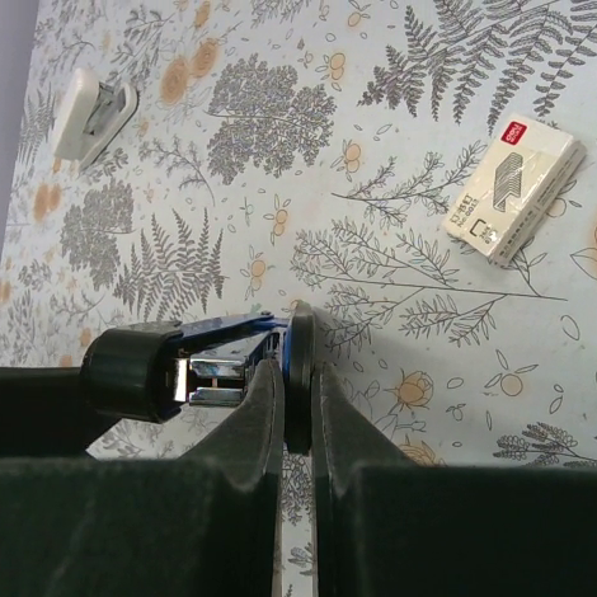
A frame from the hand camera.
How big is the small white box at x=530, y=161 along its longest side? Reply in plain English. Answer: I'd put the small white box at x=530, y=161 at 0.052 meters.
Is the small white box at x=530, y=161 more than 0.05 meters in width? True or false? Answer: false
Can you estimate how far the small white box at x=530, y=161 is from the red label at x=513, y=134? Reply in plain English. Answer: My estimate is 0.015 meters.
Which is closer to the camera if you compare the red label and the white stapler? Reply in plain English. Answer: Pretty sure it's the red label.
